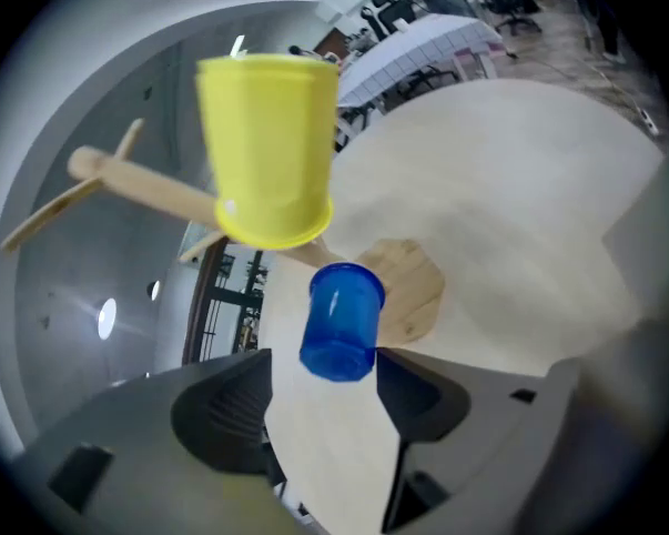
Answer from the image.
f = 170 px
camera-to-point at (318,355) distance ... 3.7 inches.
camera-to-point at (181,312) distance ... 144.8 inches.
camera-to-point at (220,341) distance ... 161.0 inches.
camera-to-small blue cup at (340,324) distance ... 4.1 inches.
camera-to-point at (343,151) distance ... 18.9 inches.
